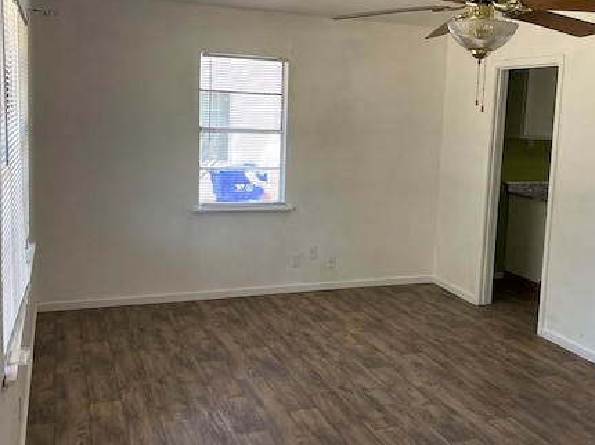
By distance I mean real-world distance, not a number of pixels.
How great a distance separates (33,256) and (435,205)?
3490 millimetres

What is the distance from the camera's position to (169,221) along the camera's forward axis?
5.04 m

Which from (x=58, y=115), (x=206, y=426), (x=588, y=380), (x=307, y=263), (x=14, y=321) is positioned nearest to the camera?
(x=14, y=321)

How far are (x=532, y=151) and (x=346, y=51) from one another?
2.21 metres

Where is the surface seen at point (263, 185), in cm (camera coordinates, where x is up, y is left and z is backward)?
(32, 29, -531)

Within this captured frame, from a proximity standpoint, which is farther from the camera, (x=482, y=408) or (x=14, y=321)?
(x=482, y=408)

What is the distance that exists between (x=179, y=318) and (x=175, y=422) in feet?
5.16

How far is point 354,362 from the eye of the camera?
13.3 feet

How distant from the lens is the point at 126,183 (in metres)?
4.87

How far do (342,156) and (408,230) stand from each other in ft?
3.25

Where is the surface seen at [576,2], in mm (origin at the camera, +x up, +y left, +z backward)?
(858, -1086, -2255)

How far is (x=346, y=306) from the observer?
17.0 feet

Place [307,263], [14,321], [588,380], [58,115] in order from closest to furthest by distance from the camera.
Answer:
[14,321]
[588,380]
[58,115]
[307,263]

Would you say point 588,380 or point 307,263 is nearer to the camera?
point 588,380

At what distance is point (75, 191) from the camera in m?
4.75

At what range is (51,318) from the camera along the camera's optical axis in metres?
4.70

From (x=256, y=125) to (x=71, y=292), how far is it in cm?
196

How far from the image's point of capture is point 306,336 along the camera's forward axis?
4.49 m

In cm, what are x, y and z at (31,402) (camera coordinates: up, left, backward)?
(-95, 141, -344)

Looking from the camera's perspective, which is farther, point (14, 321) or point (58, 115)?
point (58, 115)

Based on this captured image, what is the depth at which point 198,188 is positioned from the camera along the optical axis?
5061mm

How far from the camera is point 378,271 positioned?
227 inches

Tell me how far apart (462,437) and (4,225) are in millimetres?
2352
